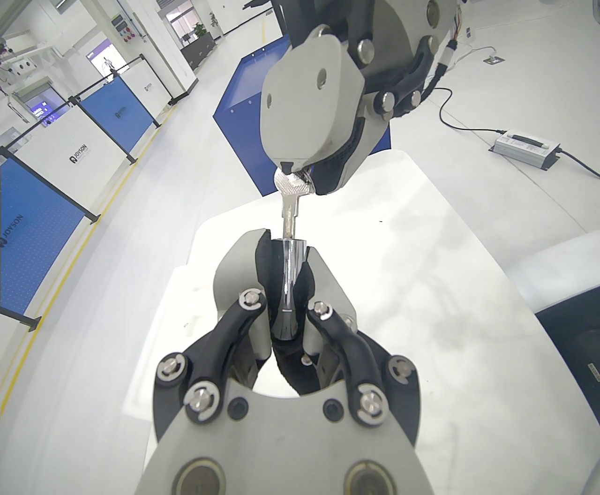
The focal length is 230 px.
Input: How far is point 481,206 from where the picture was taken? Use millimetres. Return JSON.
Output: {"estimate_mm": 994}
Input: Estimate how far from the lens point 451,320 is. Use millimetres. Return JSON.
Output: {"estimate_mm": 292}
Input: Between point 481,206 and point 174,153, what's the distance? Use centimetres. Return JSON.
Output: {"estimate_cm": 348.7}
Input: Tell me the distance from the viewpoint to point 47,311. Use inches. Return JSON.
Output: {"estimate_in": 81.6}
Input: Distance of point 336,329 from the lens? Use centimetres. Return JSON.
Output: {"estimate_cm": 8.0}
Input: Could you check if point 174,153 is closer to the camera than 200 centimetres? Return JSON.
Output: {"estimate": false}
